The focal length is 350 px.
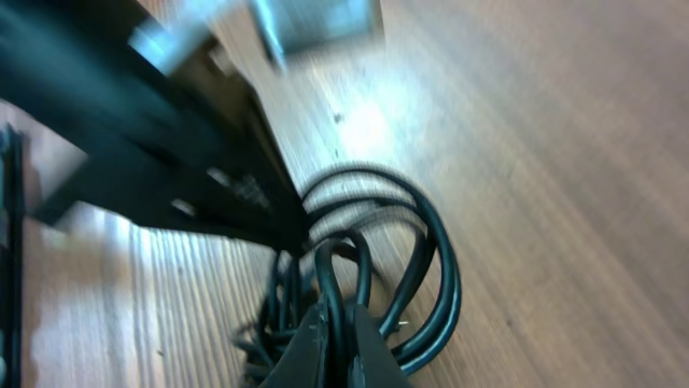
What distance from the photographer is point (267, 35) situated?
0.372ft

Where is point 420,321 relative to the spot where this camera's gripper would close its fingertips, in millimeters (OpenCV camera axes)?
(62, 66, 178)

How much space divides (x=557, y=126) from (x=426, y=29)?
0.571ft

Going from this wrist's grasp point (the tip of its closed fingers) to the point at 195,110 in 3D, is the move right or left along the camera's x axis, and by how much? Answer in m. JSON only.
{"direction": "left", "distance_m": 0.043}

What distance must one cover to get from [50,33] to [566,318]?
0.329 metres

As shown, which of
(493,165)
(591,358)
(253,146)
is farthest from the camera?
(493,165)

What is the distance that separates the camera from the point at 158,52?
0.385 ft

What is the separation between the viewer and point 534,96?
0.334 meters

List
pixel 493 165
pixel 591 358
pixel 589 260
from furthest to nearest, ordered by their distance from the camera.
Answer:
pixel 493 165
pixel 589 260
pixel 591 358

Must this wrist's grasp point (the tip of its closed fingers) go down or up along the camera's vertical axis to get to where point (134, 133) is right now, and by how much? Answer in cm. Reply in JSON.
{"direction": "up", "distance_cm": 5.2}

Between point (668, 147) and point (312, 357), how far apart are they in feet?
1.220

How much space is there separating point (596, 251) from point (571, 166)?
7.5 centimetres

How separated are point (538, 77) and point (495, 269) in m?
0.200

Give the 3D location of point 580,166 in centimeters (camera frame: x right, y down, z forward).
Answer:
(20.8, -2.3, 30.1)

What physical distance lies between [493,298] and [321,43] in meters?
0.239

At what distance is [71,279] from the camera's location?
1.110ft

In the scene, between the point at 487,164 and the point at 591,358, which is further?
the point at 487,164

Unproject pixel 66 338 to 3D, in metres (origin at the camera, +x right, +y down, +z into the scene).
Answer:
(-0.251, 0.133, 0.315)

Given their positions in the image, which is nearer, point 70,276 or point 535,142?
point 535,142

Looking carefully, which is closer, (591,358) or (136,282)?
(591,358)

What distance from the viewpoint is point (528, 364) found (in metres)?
0.250

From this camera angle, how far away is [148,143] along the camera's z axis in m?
0.105

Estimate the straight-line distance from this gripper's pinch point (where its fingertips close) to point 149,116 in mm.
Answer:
78

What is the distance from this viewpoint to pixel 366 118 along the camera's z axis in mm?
356

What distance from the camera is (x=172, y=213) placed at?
139 mm

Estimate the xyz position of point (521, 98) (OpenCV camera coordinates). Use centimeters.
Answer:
(17.5, -9.1, 33.6)

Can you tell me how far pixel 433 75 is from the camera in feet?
1.189
